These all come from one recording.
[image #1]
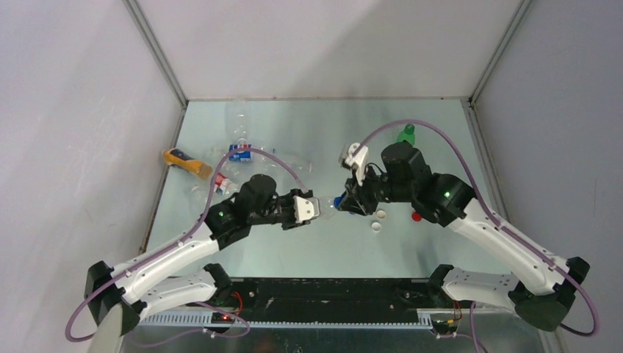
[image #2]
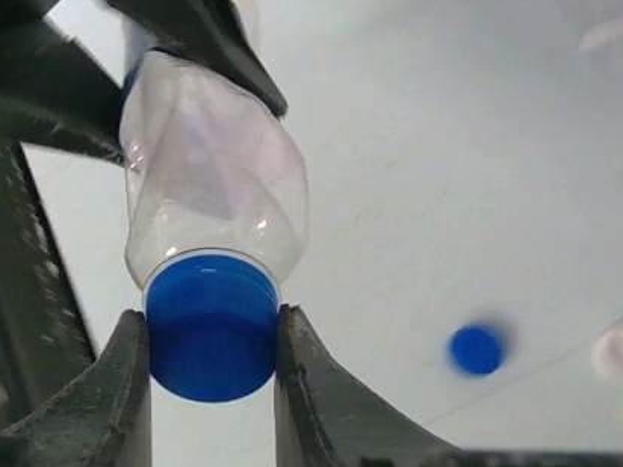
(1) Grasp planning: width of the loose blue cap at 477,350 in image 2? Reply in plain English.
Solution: The breadth of the loose blue cap at 477,350 in image 2 is about 3.3 centimetres.
